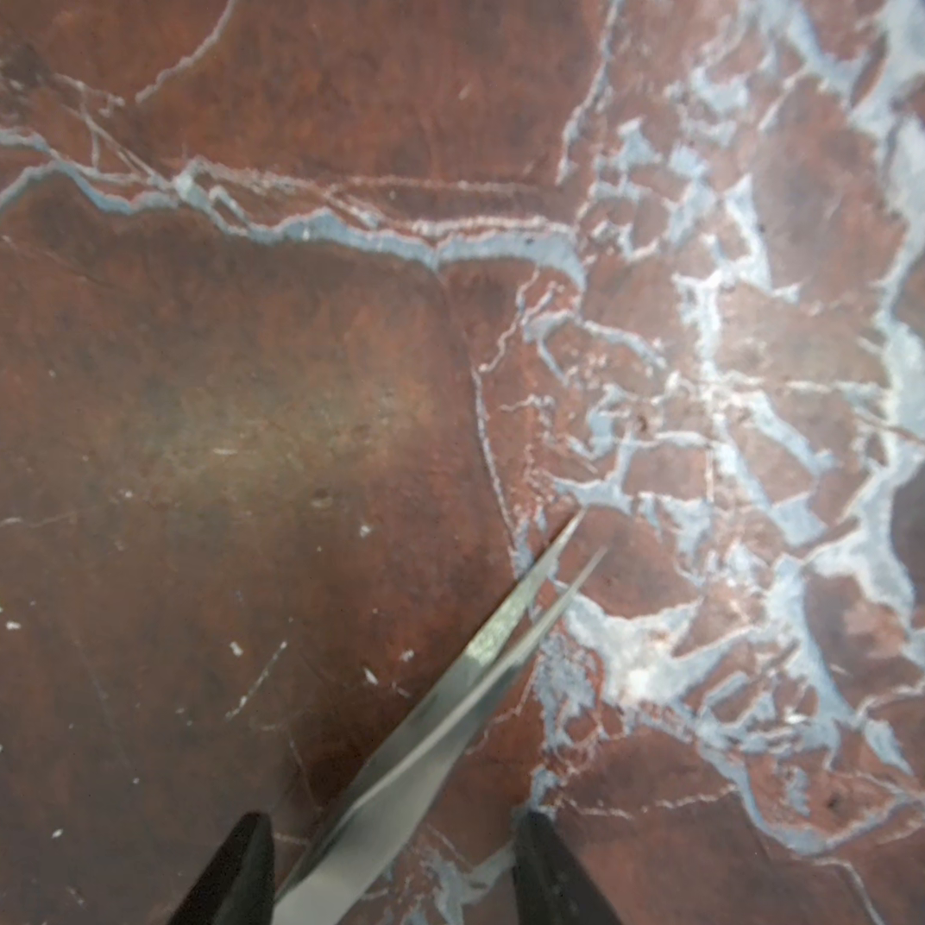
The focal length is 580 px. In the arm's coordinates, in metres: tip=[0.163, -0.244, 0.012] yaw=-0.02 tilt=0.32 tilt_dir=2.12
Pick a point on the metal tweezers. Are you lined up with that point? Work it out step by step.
Metal tweezers: at (433, 735)
Where the gripper would land: (398, 822)
Error right in the picture ≈ 0.006 m
Error up in the picture ≈ 0.016 m
Picture right, in the arm's axes = (cos(yaw), sin(yaw)) = (cos(-0.02), sin(-0.02)) = (1.000, -0.020)
Picture up, in the arm's axes = (-sin(yaw), cos(yaw)) = (0.020, 1.000)
Move = error right × picture right + error up × picture up = 0.006 × (1.000, -0.020) + 0.016 × (0.020, 1.000) = (0.006, 0.016) m
Goal = tip + move = (0.163, -0.244) + (0.006, 0.016) = (0.169, -0.228) m
Distance to move = √(0.006² + 0.016²) = 0.017 m
Lined up (within 0.02 m)? 0.017 < 0.02, so yes
